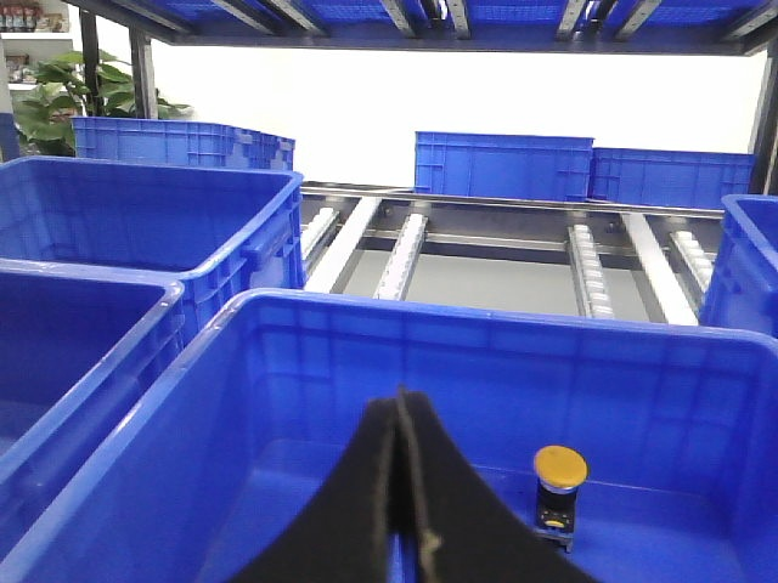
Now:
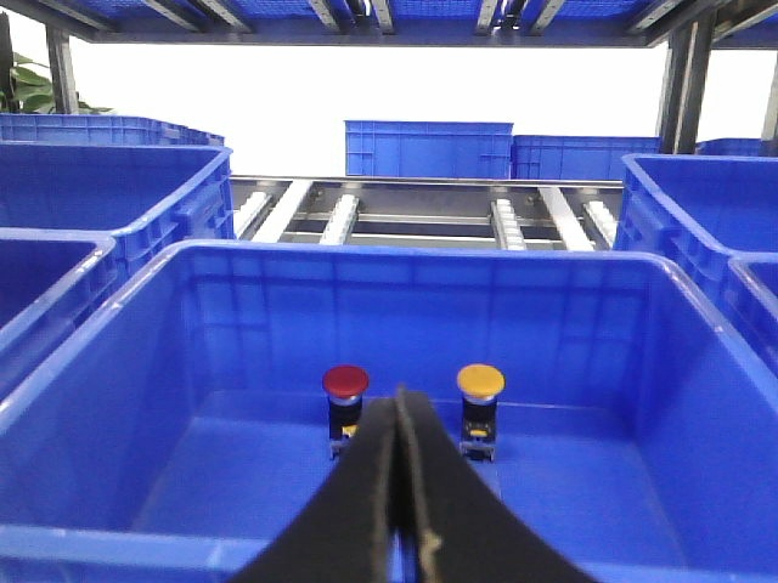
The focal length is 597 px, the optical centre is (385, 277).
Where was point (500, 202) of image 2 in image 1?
[578, 228]
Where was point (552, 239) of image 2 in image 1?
[633, 270]
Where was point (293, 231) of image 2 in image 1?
[361, 249]
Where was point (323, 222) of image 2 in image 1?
[391, 242]
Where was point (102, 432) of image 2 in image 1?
[161, 506]
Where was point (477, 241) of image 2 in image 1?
[551, 267]
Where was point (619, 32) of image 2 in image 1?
[713, 39]
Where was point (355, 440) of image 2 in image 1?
on the gripper
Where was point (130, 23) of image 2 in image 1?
[208, 26]
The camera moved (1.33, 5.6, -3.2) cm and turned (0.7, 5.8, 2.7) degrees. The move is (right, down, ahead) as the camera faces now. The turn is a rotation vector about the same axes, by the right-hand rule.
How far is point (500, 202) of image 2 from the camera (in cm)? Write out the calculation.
In image 1: (578, 228)
Lens distortion: small
With the camera's turn undone = (578, 228) rotated by (-0.7, -5.8, -2.7) degrees = (511, 229)
Shift in y = 229 - 202 = 27 px
Pixels from centre = 229 - 277 = -48 px
Depth = (focal length * move down - pixels from centre * move ahead) / shift = (597 * 5.6 - (-48) * (-3.2)) / 27 = (3343.2 - 153.6) / 27 = 3189.6 / 27 = 118.1 cm
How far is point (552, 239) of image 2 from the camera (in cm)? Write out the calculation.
In image 1: (633, 270)
Lens distortion: small
With the camera's turn undone = (633, 270) rotated by (-0.7, -5.8, -2.7) degrees = (564, 268)
Shift in y = 268 - 239 = 29 px
Pixels from centre = 268 - 277 = -9 px
Depth = (focal length * move down - pixels from centre * move ahead) / shift = (597 * 5.6 - (-9) * (-3.2)) / 29 = (3343.2 - 28.8) / 29 = 3314.4 / 29 = 114.3 cm
